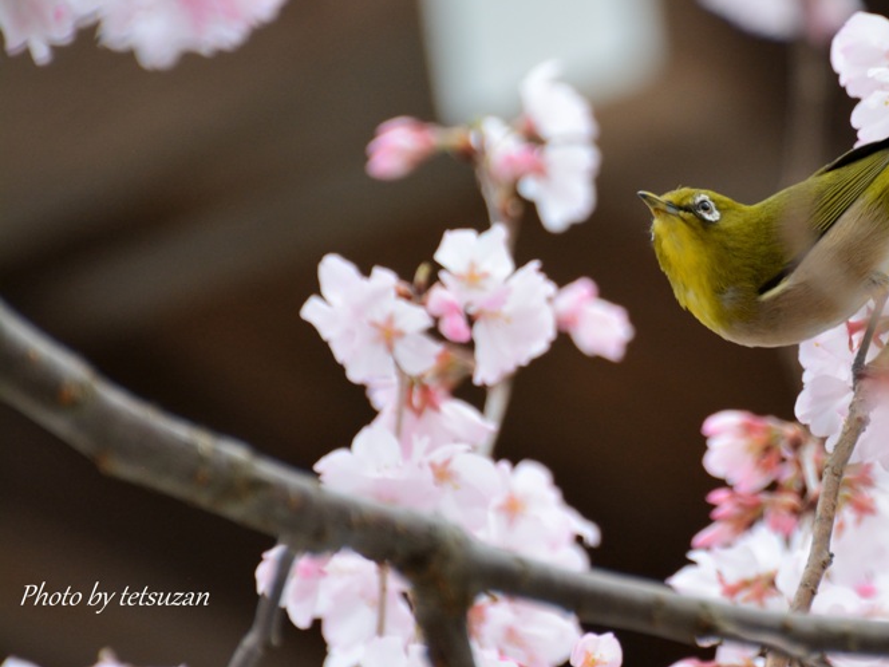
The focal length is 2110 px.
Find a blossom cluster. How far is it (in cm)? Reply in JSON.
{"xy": [512, 150], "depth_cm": 62.3}
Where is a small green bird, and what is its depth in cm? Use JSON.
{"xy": [805, 236], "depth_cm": 51.8}
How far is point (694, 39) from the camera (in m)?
0.89
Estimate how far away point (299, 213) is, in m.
0.91
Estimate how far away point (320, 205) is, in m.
0.91
